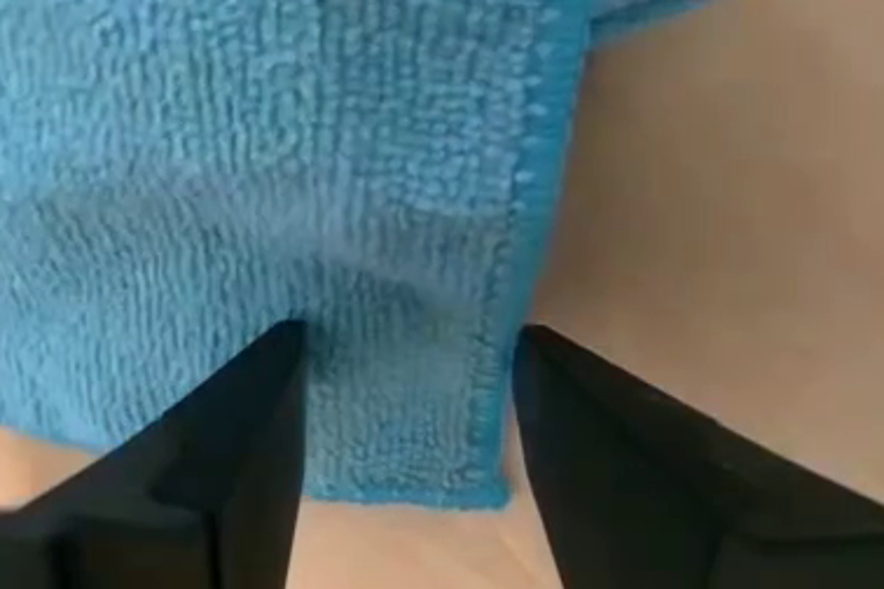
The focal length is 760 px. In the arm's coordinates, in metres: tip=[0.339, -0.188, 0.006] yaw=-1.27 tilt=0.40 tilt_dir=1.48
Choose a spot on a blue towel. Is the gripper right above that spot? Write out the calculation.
Blue towel: pixel (118, 89)
Spot straight below the gripper: (421, 354)
Gap right in the picture ~ -0.041 m
Gap up in the picture ~ 0.039 m
Picture right, in the arm's axes = (cos(yaw), sin(yaw)) = (cos(-1.27), sin(-1.27)) = (0.296, -0.955)
Picture up, in the arm's axes = (-sin(yaw), cos(yaw)) = (0.955, 0.296)
Move = gap right * picture right + gap up * picture up = -0.041 * (0.296, -0.955) + 0.039 * (0.955, 0.296) = (0.025, 0.051) m
Goal = tip + move = (0.339, -0.188) + (0.025, 0.051) = (0.364, -0.137) m
Distance to move = sqrt(0.025**2 + 0.051**2) = 0.057 m
Lined up (within 0.02 m)? 0.057 >= 0.02, so no
